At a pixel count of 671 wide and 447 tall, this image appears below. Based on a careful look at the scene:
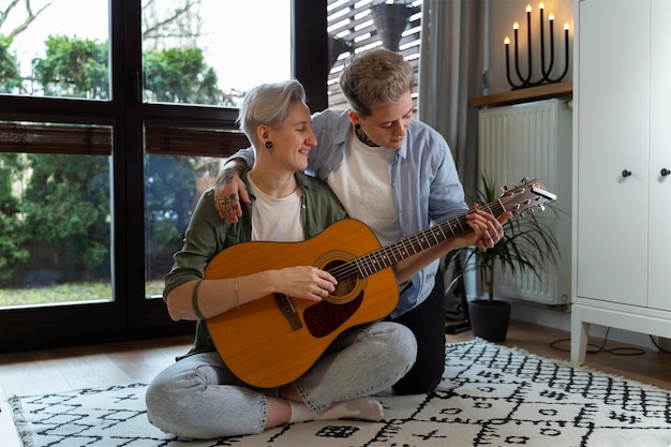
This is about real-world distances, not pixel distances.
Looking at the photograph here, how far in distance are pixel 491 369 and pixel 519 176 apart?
1.17 meters

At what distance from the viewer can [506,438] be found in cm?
172

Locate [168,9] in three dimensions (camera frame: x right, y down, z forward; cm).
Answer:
(-75, -96, 322)

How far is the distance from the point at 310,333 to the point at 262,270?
7.5 inches

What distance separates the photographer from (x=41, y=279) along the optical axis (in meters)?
3.03

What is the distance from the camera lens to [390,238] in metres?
2.04

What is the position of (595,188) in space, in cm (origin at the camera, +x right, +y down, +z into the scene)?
(93, -13, 257)

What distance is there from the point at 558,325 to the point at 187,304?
219cm

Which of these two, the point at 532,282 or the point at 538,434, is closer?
the point at 538,434

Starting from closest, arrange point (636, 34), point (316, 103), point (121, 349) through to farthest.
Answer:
1. point (636, 34)
2. point (121, 349)
3. point (316, 103)

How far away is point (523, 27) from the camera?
354 centimetres

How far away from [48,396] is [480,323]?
1723mm

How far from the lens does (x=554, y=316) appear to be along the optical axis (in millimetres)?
3367

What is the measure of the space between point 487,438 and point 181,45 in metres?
2.29

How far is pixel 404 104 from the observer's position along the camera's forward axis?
1.80 metres

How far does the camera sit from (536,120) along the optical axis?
10.6 ft

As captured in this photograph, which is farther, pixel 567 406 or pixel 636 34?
pixel 636 34

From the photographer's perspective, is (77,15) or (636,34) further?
(77,15)

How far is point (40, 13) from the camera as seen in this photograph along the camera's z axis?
2984 mm

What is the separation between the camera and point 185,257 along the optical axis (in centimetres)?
173

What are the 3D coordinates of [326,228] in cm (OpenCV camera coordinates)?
(-2, 1, 181)

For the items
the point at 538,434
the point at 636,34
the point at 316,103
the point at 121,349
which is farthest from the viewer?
the point at 316,103

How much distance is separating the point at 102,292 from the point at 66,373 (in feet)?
2.15
